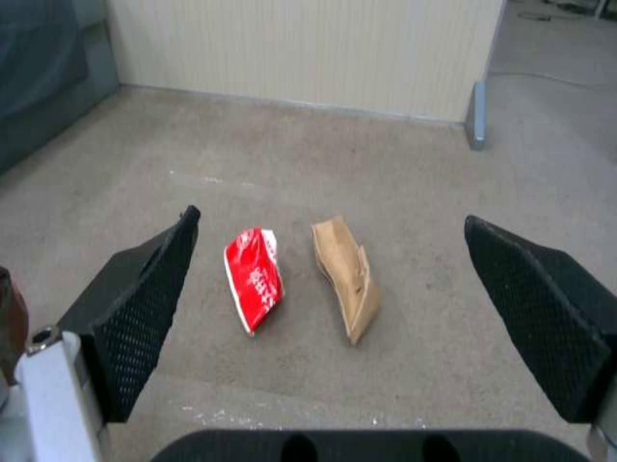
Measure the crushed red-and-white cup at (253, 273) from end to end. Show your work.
Real span: about 15.2 cm
Endpoints: (247, 229), (260, 323)
Apparent span = sqrt((260 - 247)^2 + (323 - 229)^2) = 95 px
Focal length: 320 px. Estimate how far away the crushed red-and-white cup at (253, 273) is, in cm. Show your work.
Depth = focal length * real span / apparent span = 320 * 15.2 / 95 = 51.2 cm
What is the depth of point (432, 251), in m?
0.644
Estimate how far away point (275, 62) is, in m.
1.036
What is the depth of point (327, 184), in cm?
78.8
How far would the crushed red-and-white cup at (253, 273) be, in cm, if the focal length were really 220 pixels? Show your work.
Depth = focal length * real span / apparent span = 220 * 15.2 / 95 = 35.2 cm
